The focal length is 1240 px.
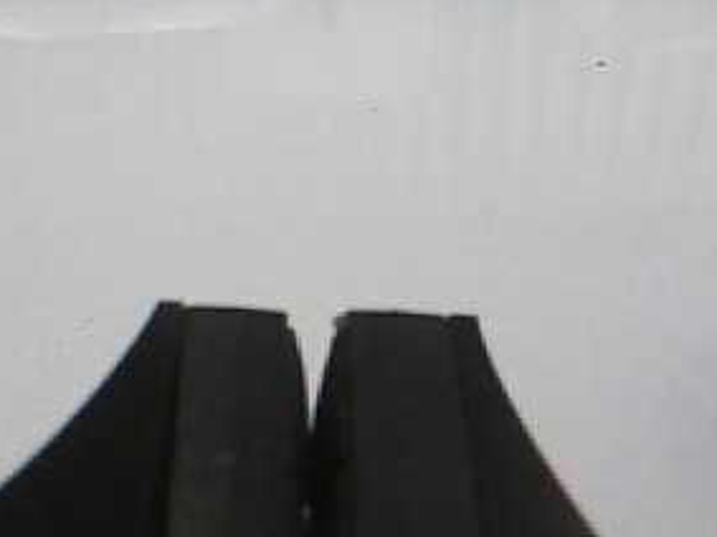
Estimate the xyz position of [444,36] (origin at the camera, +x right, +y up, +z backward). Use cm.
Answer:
(5.7, 15.1, -80.1)

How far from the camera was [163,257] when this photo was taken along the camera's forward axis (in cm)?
53.2

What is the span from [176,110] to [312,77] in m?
0.094

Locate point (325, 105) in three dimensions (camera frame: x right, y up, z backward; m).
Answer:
(-0.018, 0.091, -0.691)

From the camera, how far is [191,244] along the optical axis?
21.44 inches

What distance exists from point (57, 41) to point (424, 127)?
0.260 meters

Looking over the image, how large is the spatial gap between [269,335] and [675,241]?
46.9cm

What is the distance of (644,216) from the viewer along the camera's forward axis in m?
0.578

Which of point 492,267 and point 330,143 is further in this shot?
point 330,143

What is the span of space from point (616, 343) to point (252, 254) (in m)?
0.157

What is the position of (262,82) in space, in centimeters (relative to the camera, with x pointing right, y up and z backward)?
(-5.6, 10.9, -72.0)

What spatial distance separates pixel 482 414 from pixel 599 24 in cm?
76.4

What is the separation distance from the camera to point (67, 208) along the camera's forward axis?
1.871 feet

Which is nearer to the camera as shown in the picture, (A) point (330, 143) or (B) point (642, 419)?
(B) point (642, 419)

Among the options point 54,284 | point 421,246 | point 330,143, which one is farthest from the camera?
point 330,143

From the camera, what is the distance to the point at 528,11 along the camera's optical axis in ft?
2.807

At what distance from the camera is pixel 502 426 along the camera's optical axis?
0.101 metres

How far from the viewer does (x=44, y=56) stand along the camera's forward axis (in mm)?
749

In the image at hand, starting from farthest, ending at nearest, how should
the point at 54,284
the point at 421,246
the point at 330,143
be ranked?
the point at 330,143
the point at 421,246
the point at 54,284

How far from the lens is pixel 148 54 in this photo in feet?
2.489

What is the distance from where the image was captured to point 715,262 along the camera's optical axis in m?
0.544

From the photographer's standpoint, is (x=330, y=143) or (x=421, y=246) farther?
(x=330, y=143)

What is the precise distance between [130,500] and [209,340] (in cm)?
2.7
